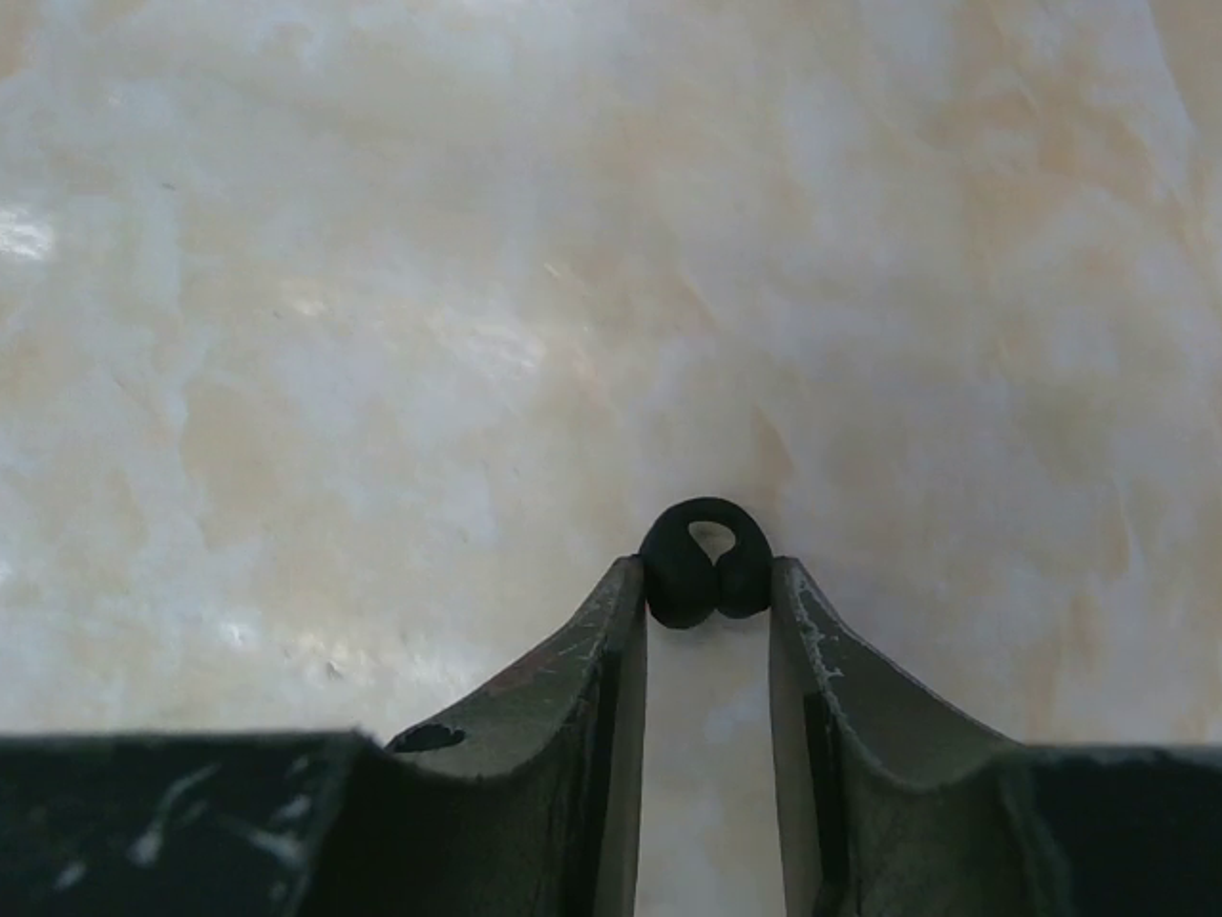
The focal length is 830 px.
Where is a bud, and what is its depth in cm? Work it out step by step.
Position in the image: (699, 564)
Endpoints: (695, 500), (715, 613)
Apparent span = sqrt((715 - 695)^2 + (613 - 500)^2) = 115 px
True span: about 2.1 cm
Distance from the camera = focal length * true span / apparent span = 830 * 2.1 / 115 = 15.2 cm
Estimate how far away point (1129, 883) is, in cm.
3.0
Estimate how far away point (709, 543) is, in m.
0.158
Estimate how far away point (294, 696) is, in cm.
15.6
